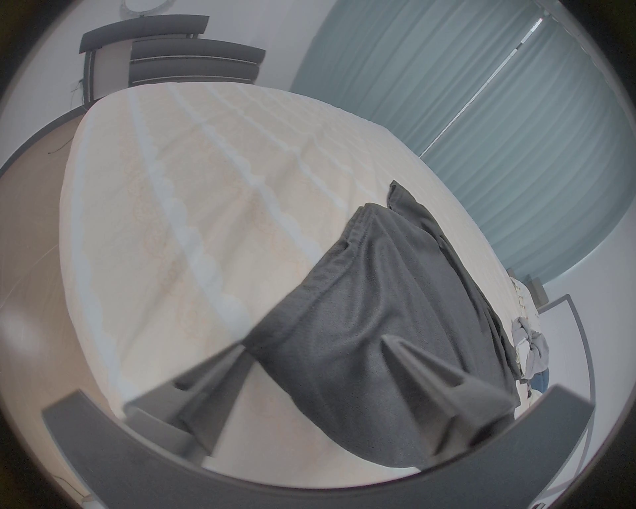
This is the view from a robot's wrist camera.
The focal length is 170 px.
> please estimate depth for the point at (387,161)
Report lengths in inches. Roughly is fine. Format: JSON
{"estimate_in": 16}
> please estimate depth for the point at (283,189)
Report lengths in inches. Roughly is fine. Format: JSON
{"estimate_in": 6}
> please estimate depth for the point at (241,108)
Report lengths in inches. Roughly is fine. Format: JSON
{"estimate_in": 9}
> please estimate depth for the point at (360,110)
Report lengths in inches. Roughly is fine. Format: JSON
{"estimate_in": 52}
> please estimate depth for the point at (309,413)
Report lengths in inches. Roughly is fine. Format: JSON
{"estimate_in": 3}
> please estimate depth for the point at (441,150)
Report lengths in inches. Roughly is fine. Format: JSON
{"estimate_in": 43}
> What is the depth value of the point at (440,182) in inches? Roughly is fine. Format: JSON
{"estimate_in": 32}
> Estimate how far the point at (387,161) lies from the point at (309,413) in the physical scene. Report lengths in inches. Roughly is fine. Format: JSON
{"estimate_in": 20}
